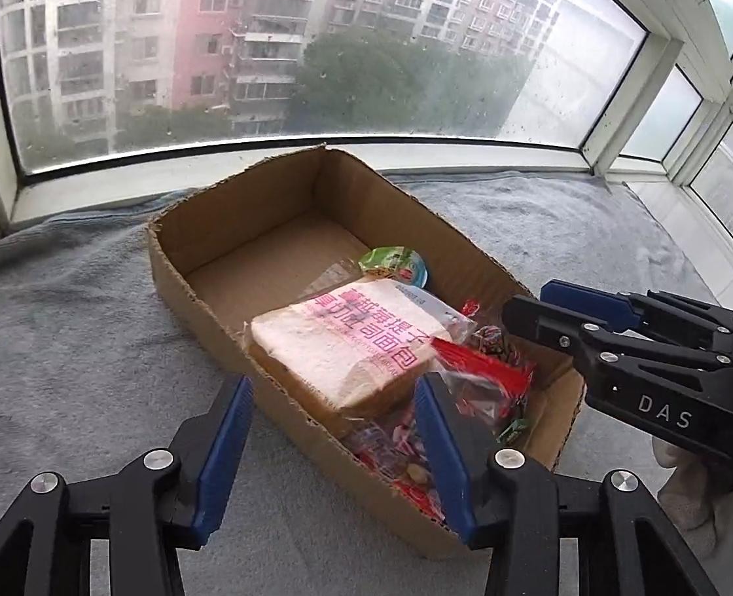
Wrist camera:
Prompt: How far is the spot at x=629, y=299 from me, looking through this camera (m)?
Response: 0.177 metres.

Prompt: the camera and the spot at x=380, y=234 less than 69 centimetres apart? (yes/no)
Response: Yes.

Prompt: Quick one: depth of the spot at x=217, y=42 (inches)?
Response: 9.7 inches.

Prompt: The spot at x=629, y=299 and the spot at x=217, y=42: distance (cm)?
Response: 32.4 centimetres.

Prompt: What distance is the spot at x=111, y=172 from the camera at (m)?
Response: 0.271 metres.

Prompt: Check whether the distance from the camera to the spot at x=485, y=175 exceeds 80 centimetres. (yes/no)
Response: No.

